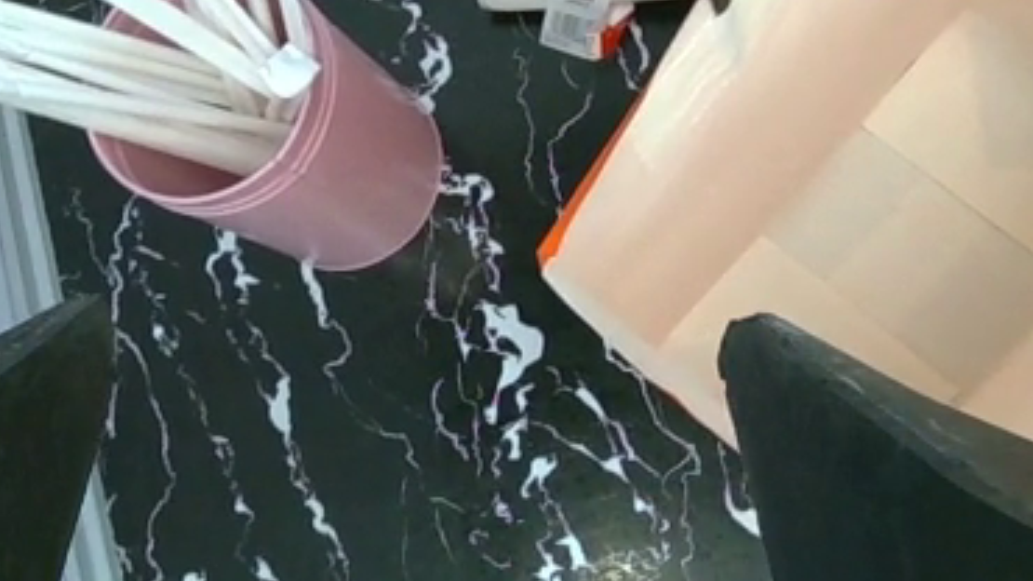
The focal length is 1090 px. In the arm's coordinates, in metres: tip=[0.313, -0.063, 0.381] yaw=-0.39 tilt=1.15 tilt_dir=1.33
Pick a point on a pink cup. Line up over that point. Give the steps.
Pink cup: pixel (347, 194)
Going straight down, the gripper lands at: (677, 441)
Error right in the picture ≈ -0.129 m
Error up in the picture ≈ 0.101 m
Picture right, in the arm's axes = (cos(yaw), sin(yaw)) = (cos(-0.39), sin(-0.39)) = (0.925, -0.380)
Picture up, in the arm's axes = (-sin(yaw), cos(yaw)) = (0.380, 0.925)
Move = error right · picture right + error up · picture up = -0.129 · (0.925, -0.380) + 0.101 · (0.380, 0.925) = (-0.081, 0.142) m
Target = tip + move = (0.313, -0.063) + (-0.081, 0.142) = (0.232, 0.079) m
Distance to move = √((-0.081)² + 0.142²) = 0.163 m
Already lined up (within 0.02 m)? 0.163 ≥ 0.02, so no
